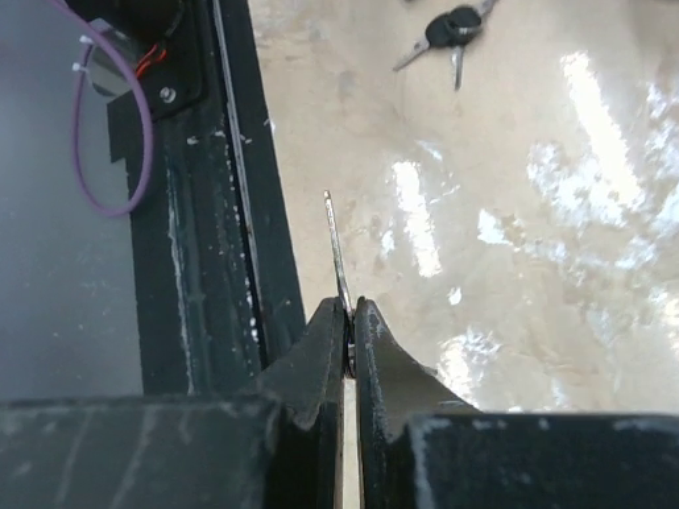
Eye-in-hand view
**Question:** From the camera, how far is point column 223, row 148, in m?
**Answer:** 0.429 metres

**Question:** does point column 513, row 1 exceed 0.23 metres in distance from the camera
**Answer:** yes

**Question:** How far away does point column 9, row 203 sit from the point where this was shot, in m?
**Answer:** 0.543 metres

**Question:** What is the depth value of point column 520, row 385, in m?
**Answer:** 0.296 metres

